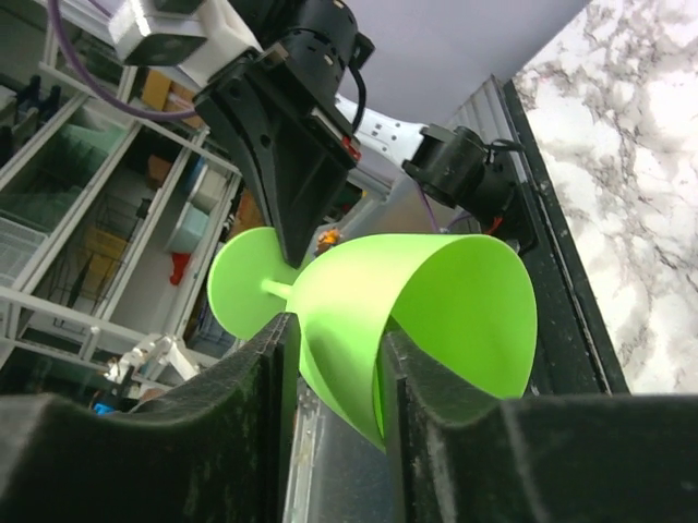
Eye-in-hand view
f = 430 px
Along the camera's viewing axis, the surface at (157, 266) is 2573mm out.
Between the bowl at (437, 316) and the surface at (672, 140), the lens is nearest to the bowl at (437, 316).
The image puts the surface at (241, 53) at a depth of 260mm.
